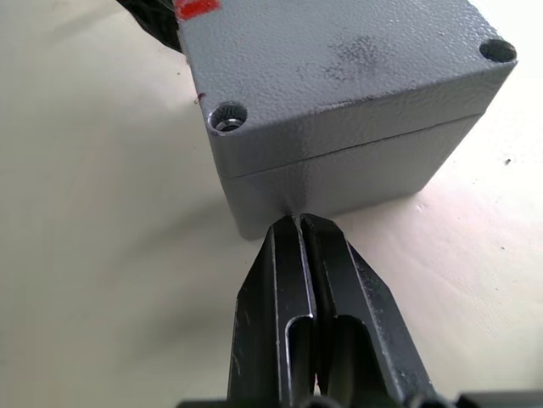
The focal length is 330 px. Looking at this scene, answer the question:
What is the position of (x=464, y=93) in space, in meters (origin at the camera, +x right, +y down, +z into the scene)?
(0.041, -0.023, 0.069)

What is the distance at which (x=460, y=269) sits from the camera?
101 millimetres

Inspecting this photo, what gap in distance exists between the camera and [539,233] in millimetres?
104

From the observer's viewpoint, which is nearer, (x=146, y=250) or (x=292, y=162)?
(x=292, y=162)

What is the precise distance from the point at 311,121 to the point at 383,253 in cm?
5.8

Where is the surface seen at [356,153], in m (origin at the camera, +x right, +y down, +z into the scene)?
(0.021, -0.012, 0.080)

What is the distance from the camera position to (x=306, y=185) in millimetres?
88

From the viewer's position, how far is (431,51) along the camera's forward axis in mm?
68

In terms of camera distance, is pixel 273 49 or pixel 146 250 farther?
pixel 146 250

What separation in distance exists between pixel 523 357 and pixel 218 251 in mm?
90

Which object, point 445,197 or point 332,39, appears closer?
point 332,39

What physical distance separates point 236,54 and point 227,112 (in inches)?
0.60

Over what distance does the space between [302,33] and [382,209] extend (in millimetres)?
63

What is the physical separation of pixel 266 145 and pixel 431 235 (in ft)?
0.23

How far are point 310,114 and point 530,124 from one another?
4.30 inches

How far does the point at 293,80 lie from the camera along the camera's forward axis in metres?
0.07

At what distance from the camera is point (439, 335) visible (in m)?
0.09

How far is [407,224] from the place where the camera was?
0.358ft

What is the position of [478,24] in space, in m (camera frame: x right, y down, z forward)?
(0.045, -0.038, 0.070)

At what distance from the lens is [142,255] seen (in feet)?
0.34

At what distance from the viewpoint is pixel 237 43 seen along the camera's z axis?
7.4 cm
